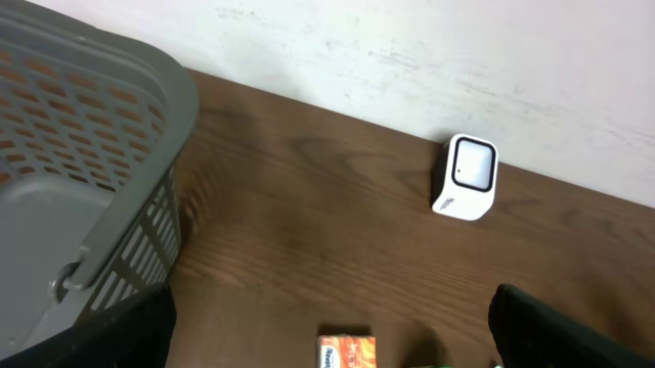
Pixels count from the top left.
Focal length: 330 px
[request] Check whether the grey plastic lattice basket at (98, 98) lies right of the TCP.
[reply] No.
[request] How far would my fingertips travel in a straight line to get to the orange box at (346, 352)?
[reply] Approx. 35.4 cm.
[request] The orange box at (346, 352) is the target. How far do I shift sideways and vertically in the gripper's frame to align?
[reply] Right: 2.0 cm, then down: 29.0 cm.
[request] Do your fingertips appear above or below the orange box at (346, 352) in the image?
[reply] Above.
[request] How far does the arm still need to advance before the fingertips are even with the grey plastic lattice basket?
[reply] Approx. 22.3 cm.
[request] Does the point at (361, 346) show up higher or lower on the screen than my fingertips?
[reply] Lower.
